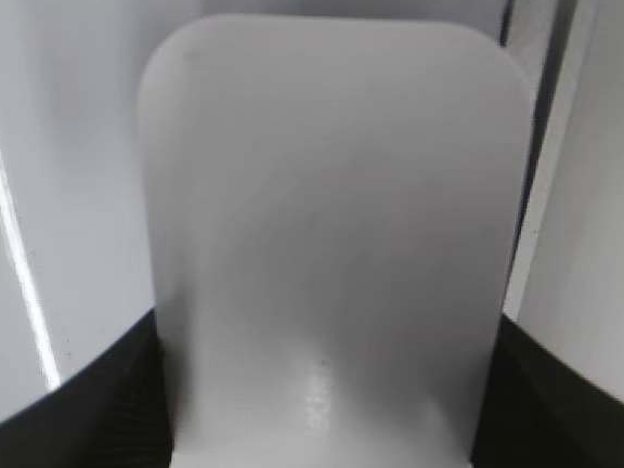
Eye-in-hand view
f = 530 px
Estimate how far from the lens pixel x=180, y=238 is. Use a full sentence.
The z-distance from the camera to pixel x=180, y=238 is 97 mm.

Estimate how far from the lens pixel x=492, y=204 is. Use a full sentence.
The z-distance from the camera to pixel x=492, y=204 is 91 mm.

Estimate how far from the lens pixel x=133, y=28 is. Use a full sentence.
The z-distance from the camera to pixel x=133, y=28 is 118 mm.

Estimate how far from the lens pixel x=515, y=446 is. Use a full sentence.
The z-distance from the camera to pixel x=515, y=446 is 87 mm.

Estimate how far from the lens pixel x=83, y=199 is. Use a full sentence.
The z-distance from the camera to pixel x=83, y=199 is 139 mm.

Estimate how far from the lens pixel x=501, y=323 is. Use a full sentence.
The z-distance from the camera to pixel x=501, y=323 is 102 mm.

